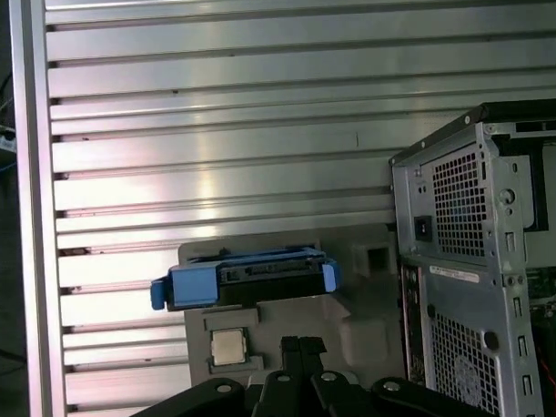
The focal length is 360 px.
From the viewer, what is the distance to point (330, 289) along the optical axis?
21.3 centimetres

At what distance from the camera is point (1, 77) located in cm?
122.4

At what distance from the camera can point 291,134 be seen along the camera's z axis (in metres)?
0.386

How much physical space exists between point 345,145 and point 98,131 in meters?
0.263

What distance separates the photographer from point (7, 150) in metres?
1.186

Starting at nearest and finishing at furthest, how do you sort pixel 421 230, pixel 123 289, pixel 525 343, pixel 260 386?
pixel 260 386
pixel 525 343
pixel 421 230
pixel 123 289

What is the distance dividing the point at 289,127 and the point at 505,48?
0.257 m

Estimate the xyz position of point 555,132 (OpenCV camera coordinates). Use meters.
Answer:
(0.169, -0.046, 0.219)

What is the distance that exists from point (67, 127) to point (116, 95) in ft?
0.200

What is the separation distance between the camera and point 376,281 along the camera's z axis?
0.373 metres

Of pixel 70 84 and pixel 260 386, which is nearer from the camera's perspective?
pixel 260 386

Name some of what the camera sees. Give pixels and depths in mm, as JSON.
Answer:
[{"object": "disk", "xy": [247, 275], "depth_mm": 221}]

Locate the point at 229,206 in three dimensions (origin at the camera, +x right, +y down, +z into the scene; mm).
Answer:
(-51, -2, 380)

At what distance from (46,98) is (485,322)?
447 mm

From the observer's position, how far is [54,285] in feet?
1.210

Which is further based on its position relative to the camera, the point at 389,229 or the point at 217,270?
the point at 389,229

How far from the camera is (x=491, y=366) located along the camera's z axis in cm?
22.3

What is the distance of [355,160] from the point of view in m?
0.386
